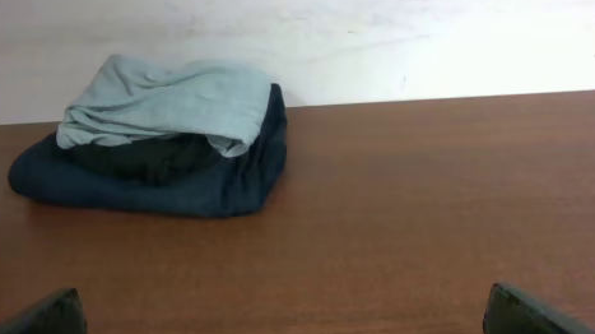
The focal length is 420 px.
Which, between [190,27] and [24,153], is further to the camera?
[190,27]

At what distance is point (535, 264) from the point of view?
326 millimetres

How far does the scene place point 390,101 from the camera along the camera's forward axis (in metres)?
0.62

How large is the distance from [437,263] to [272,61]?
375 mm

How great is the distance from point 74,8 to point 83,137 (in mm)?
251

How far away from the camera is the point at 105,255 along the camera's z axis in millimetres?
367

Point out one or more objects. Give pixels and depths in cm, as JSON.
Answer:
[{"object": "grey-teal garment", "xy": [166, 103], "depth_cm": 43.4}]

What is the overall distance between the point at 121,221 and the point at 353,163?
0.25 meters

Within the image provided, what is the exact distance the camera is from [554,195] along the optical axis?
0.40 m

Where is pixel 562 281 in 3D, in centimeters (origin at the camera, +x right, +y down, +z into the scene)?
(19.7, 8.5, 31.1)

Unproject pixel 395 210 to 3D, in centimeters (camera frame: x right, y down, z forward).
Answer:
(9.3, 4.1, 39.5)

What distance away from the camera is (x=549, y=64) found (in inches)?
23.24

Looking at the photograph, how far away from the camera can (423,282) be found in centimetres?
31.9

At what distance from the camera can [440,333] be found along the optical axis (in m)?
0.28

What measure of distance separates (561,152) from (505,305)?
45.5 centimetres

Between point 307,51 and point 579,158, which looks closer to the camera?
point 579,158

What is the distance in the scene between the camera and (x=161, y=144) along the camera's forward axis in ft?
1.36

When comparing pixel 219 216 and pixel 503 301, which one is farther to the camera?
pixel 219 216
